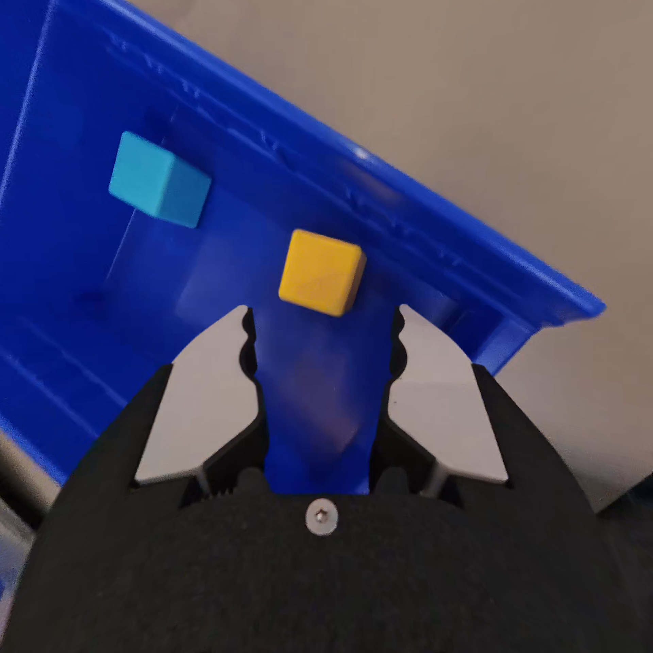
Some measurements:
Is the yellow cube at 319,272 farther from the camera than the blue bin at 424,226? yes
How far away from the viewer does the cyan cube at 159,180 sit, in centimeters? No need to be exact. About 17 centimeters from the camera.
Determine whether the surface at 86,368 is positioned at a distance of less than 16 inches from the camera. yes
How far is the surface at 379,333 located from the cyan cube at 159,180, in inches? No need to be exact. It's about 7 inches.
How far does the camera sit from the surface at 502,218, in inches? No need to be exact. Depth: 7 inches.
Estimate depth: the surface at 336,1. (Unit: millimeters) The camera is 175 millimeters from the surface at 336,1.
